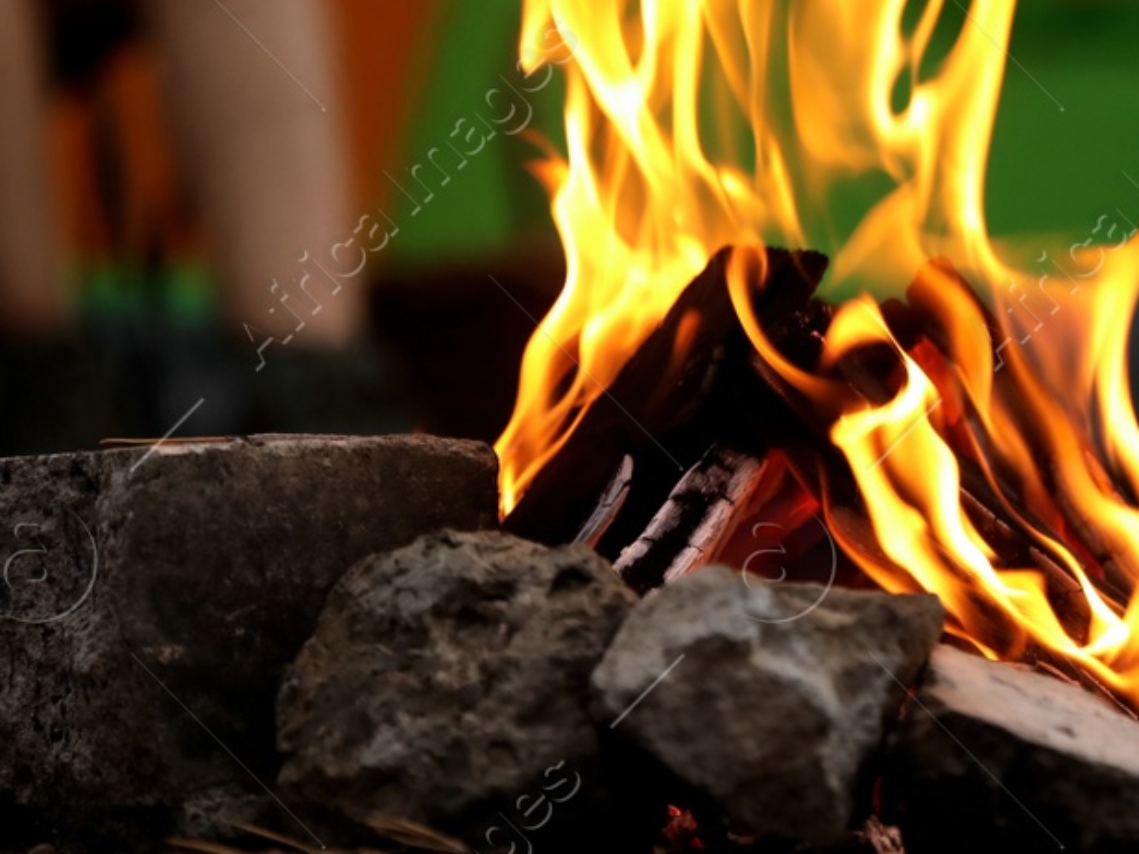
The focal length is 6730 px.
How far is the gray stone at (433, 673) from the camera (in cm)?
300.0
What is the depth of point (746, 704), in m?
2.960
